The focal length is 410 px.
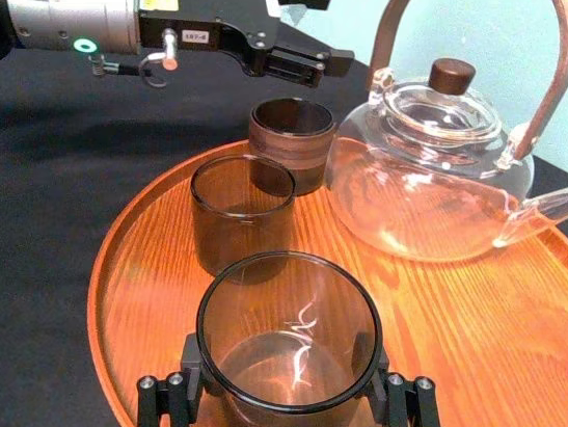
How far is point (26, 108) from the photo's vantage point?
17.52 inches

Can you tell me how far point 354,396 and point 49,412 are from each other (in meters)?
0.156

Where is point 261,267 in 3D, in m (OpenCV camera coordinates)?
(-0.010, 0.024, 0.181)

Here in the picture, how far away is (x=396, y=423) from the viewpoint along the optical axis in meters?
0.141

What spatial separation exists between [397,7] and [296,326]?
223 millimetres

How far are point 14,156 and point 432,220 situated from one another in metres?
0.370

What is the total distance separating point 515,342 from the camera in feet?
0.825

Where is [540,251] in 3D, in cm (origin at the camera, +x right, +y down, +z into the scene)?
(19.6, 3.0, 31.8)

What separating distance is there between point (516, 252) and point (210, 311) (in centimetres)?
25.4

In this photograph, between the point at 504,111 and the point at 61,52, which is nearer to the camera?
the point at 504,111

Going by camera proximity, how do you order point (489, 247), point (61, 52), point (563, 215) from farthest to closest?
point (61, 52) → point (489, 247) → point (563, 215)

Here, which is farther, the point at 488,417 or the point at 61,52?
the point at 61,52

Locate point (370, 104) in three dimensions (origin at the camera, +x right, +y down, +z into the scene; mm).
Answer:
(64, -81, 309)

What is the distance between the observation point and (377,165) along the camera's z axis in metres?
0.283

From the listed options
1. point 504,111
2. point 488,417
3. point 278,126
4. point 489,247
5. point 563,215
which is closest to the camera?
point 488,417

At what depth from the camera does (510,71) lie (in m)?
0.461

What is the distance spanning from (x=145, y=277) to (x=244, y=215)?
8.5 centimetres

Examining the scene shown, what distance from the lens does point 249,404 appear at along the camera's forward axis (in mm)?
144

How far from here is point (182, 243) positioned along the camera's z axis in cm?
29.5

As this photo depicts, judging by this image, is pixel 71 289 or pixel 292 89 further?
pixel 292 89

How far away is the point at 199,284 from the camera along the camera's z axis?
0.874 ft

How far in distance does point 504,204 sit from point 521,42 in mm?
269

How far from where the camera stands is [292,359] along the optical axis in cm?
18.9
